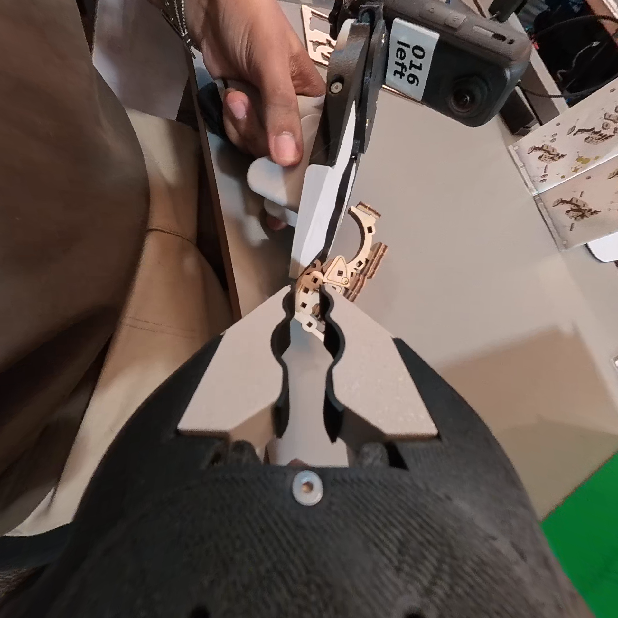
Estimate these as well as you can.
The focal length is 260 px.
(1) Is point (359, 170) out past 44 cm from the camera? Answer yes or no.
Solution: No
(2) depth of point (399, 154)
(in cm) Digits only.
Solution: 28.9
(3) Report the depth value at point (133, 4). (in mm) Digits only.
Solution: 600
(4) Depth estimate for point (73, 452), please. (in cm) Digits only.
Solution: 18.3
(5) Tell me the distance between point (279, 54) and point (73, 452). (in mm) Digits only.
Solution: 292
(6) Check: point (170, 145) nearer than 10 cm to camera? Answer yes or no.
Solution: No
